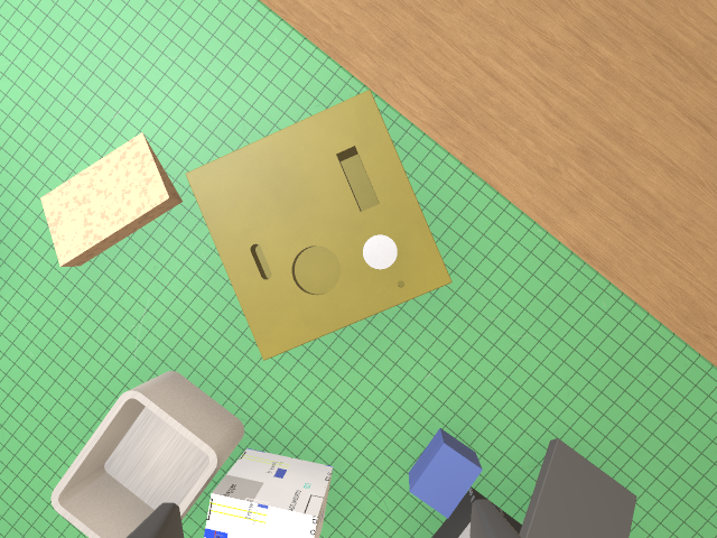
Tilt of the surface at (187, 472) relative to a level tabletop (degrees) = 0
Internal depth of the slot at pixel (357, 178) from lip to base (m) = 0.024
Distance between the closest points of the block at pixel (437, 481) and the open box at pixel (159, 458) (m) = 0.116
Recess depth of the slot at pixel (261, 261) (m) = 0.011
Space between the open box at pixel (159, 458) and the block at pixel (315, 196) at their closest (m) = 0.053
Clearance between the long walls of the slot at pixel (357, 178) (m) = 0.013
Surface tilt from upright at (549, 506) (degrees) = 51
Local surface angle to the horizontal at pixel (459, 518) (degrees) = 90
